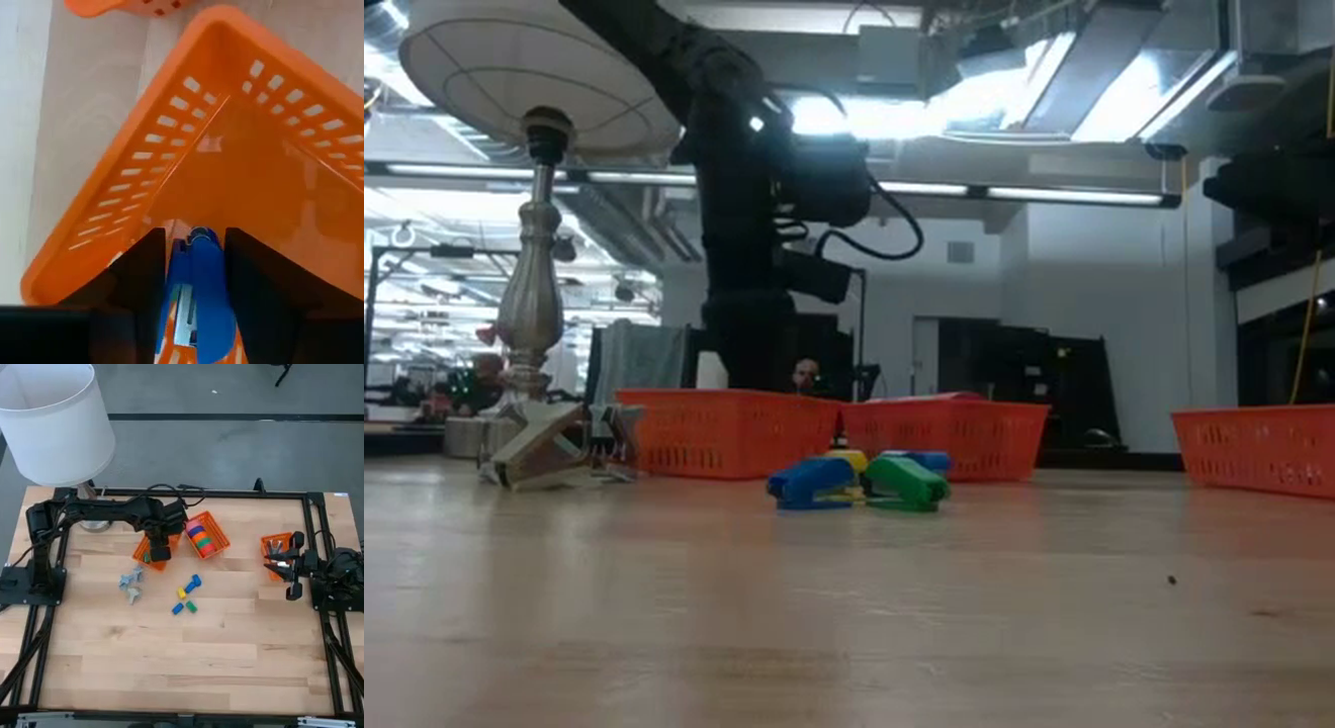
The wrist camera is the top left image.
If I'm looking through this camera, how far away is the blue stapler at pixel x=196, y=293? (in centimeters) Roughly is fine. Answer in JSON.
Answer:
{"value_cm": 9}
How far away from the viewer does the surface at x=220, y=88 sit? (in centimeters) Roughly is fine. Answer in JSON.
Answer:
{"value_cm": 13}
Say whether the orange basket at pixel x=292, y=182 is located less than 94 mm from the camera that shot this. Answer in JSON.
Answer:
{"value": false}
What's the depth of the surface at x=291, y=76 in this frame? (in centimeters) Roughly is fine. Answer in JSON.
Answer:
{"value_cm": 9}
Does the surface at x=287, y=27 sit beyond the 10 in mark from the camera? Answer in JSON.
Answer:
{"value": false}
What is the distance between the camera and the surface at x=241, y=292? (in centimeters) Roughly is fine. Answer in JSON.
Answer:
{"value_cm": 9}
